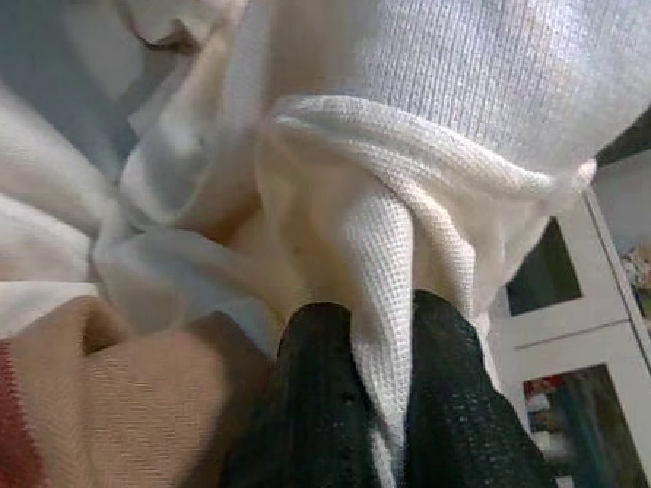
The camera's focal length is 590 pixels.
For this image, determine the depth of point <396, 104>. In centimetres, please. ~8.0 cm
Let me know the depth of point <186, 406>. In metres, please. ~0.085 m
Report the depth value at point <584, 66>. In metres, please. ~0.083 m
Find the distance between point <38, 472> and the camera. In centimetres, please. ~7.1 cm
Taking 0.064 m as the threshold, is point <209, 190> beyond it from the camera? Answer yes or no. yes
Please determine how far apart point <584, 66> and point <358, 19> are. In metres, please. ~0.032 m
